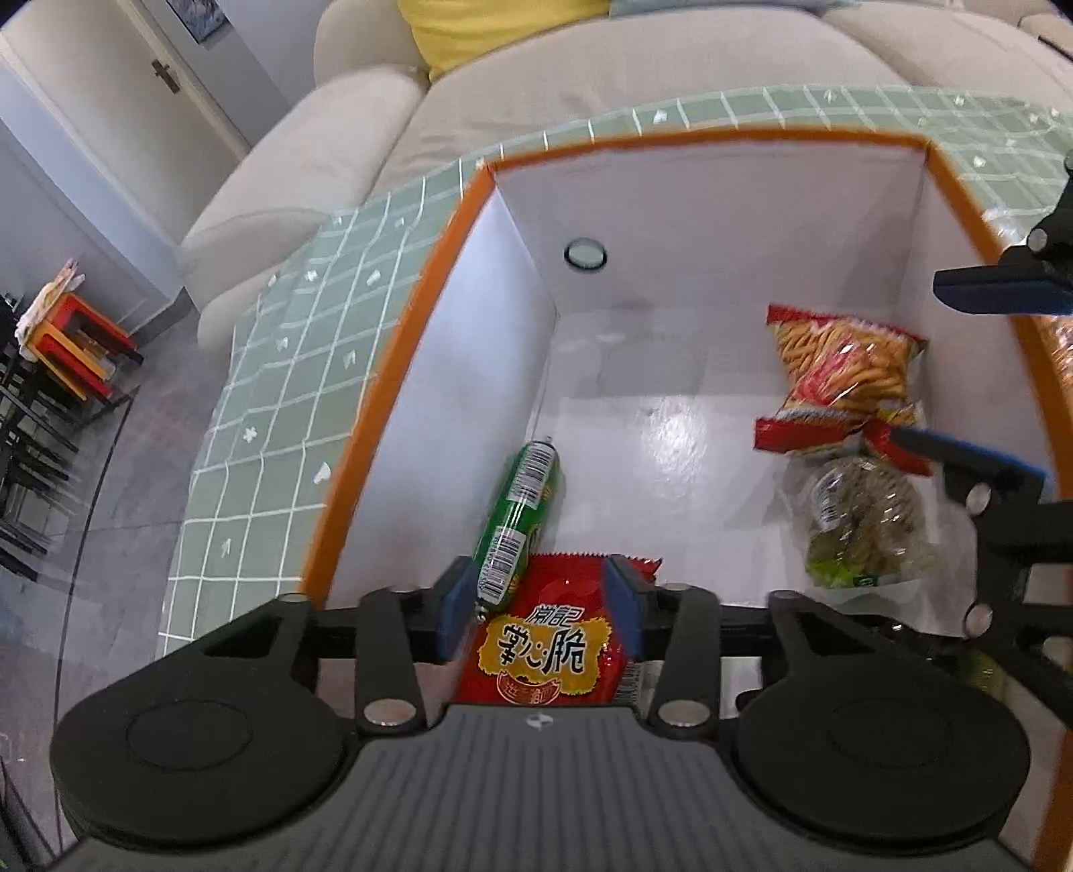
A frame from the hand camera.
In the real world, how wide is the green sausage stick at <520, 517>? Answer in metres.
Approximately 0.022m
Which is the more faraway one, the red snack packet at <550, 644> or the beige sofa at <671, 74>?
The beige sofa
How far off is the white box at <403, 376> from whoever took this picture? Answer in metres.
Approximately 0.170m
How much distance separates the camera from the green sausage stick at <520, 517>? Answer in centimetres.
Approximately 21.7cm
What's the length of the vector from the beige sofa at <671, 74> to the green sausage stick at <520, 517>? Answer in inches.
Approximately 20.9in
